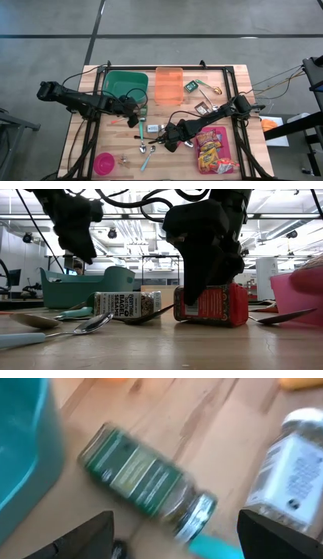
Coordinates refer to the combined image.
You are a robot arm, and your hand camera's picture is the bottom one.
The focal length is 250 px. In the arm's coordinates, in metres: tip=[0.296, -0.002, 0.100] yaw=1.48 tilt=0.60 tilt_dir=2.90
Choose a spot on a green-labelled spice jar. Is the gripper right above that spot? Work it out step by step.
Green-labelled spice jar: at (145, 482)
Spot straight below the gripper: (153, 530)
Error right in the image ≈ -0.009 m
Error up in the image ≈ 0.033 m
Image right, in the arm's axes = (cos(yaw), sin(yaw)) = (cos(1.48), sin(1.48)) = (0.091, 0.996)
Image up, in the arm's axes = (-sin(yaw), cos(yaw)) = (-0.996, 0.091)
Move = error right * image right + error up * image up = -0.009 * (0.091, 0.996) + 0.033 * (-0.996, 0.091) = (-0.034, -0.006) m
New position = tip + move = (0.296, -0.002) + (-0.034, -0.006) = (0.262, -0.008) m
Distance to move = sqrt((-0.034)^2 + (-0.006)^2) = 0.035 m
Lined up (within 0.02 m)? 0.035 >= 0.02, so no
